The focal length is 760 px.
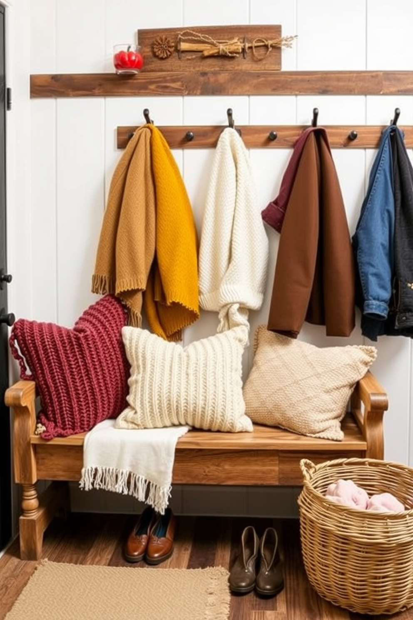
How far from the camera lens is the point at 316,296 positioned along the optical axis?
2.62m

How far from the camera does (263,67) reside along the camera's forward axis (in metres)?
2.66

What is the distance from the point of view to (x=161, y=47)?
105 inches

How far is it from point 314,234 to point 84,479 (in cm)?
108

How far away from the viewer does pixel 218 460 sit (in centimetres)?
239

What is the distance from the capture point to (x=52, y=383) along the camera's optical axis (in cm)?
241

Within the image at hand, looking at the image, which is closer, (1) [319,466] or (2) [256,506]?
(1) [319,466]

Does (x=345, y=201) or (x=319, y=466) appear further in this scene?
(x=345, y=201)

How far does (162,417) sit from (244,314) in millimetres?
478

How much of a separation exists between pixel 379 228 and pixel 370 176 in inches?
8.1

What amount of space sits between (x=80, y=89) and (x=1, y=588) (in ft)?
5.49

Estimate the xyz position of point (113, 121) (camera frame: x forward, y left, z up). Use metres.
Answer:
(2.72, 0.33, 0.67)

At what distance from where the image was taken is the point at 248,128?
267cm

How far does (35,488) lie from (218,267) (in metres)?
0.96

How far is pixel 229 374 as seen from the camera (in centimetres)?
247

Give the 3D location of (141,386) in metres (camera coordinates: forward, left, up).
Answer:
(2.44, 0.21, -0.25)

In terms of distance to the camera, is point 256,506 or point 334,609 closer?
point 334,609

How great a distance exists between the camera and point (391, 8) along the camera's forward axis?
2623 mm

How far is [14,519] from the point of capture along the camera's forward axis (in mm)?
2619

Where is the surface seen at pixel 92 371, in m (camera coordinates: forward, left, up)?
(2.43, 0.36, -0.20)

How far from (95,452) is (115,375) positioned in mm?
265
